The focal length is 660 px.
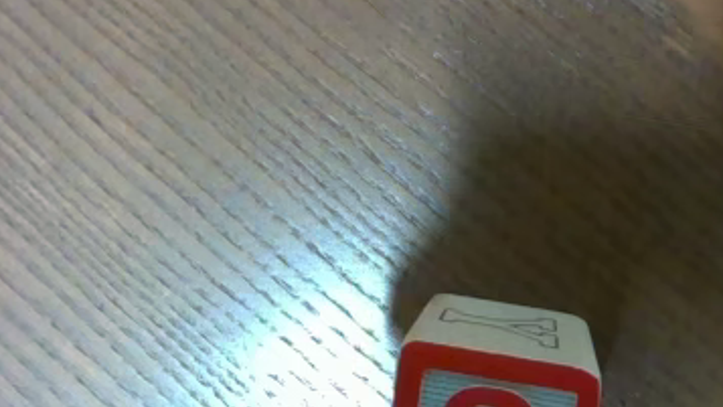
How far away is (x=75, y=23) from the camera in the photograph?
14.1 cm

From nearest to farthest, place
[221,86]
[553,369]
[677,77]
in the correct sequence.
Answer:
[553,369] < [677,77] < [221,86]

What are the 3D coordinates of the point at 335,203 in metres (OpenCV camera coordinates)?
(-0.005, 0.000, 0.130)

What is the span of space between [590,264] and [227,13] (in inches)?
3.31

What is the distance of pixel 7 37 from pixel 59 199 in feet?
0.112

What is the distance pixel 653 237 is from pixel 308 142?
67 mm

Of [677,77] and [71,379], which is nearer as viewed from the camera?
[677,77]

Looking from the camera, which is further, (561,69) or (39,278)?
(39,278)

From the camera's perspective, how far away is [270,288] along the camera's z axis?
13.5 cm

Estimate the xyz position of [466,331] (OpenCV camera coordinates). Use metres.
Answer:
(0.017, 0.020, 0.102)

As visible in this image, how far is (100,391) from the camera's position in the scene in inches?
5.78

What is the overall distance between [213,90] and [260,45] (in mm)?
13

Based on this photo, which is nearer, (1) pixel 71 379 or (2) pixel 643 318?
(2) pixel 643 318

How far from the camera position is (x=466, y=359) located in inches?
3.69

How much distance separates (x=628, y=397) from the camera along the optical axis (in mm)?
118

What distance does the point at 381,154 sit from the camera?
0.126 m

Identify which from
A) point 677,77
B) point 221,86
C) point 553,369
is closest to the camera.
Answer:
point 553,369

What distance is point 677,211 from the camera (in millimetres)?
113

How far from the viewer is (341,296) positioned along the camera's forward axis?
131 mm

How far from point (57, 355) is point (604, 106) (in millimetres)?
123

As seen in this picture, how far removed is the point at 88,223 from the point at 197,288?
27 mm

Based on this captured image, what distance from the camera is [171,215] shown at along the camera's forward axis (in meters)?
0.139

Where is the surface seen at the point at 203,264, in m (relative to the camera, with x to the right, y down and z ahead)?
(-0.031, 0.012, 0.138)
